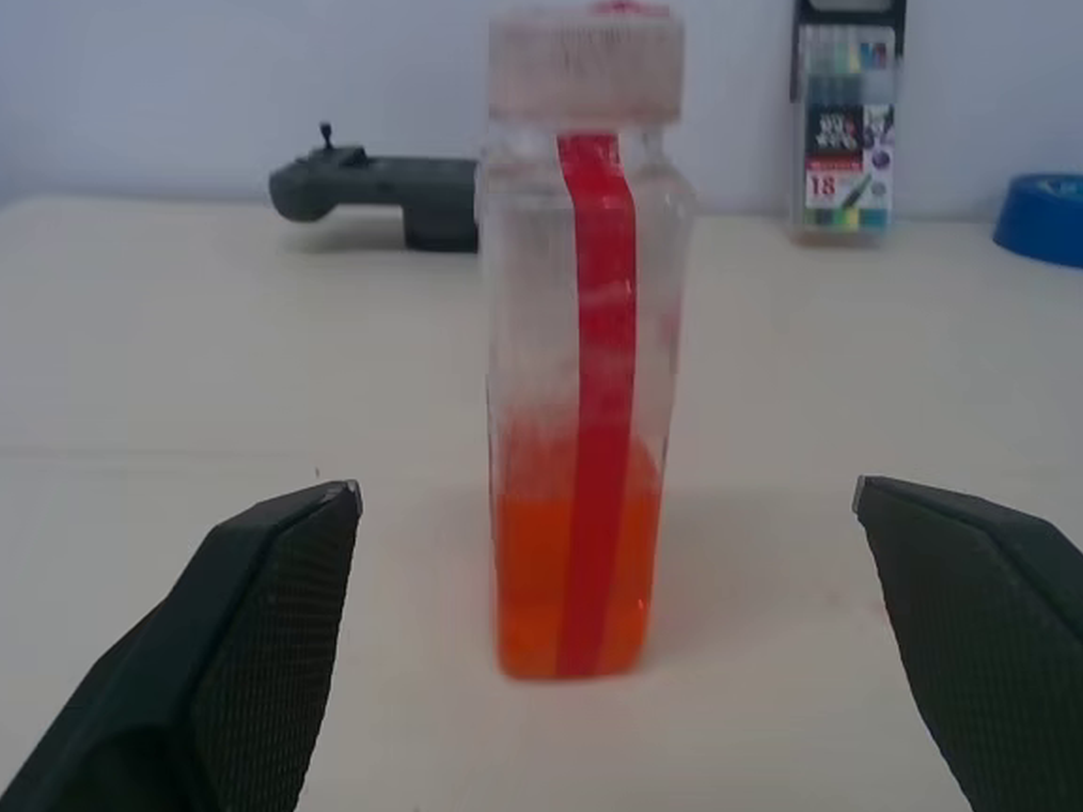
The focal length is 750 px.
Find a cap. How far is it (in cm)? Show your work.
Position in the image: (600, 66)
Edges: (489, 63), (683, 63)
Apparent span = 683 − 489 = 194 px
Real span ≈ 3.8 cm
Depth = focal length × real span ÷ apparent span = 750 × 3.8 ÷ 194 = 14.7 cm
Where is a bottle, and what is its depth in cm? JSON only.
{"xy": [583, 203], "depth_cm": 14.3}
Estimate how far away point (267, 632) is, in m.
0.072
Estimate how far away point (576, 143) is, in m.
0.145
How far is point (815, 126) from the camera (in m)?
0.539
